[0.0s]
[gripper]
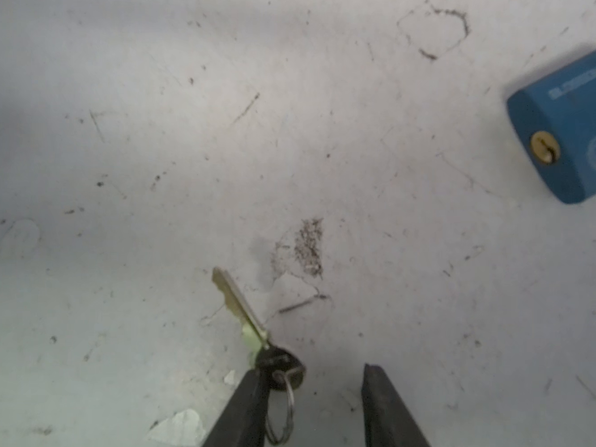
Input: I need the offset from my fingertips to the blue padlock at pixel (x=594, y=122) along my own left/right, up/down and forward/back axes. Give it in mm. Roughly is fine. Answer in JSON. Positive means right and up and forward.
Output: {"right_mm": 85, "up_mm": 69, "forward_mm": 28}
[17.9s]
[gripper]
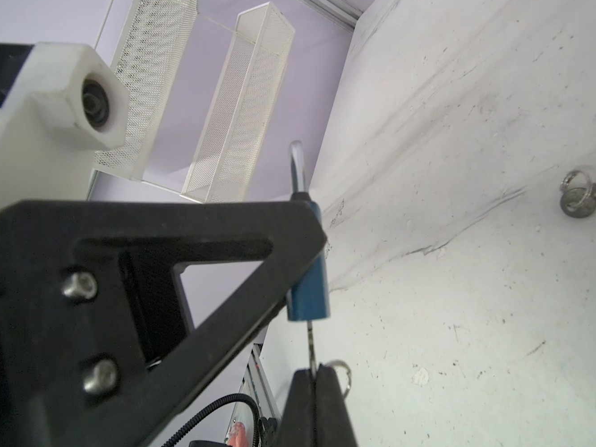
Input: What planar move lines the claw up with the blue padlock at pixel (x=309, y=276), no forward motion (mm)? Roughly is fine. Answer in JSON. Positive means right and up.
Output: {"right_mm": 0, "up_mm": 29}
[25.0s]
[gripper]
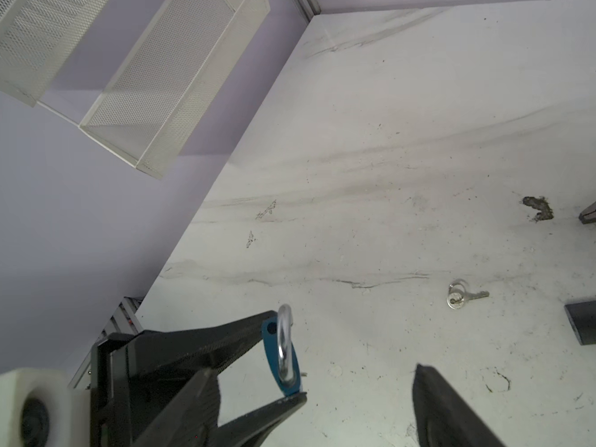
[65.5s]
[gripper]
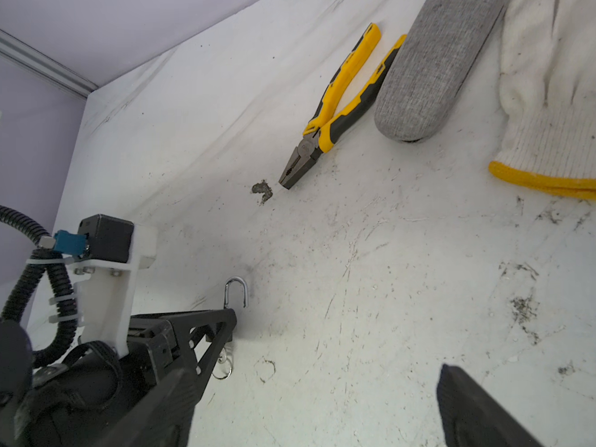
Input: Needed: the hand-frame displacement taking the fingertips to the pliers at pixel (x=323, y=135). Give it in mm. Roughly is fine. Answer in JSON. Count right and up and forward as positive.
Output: {"right_mm": 15, "up_mm": 18, "forward_mm": 229}
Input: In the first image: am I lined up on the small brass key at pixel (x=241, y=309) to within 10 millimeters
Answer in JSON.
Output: {"value": false}
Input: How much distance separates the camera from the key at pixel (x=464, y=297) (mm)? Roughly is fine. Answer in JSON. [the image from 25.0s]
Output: {"value_mm": 319}
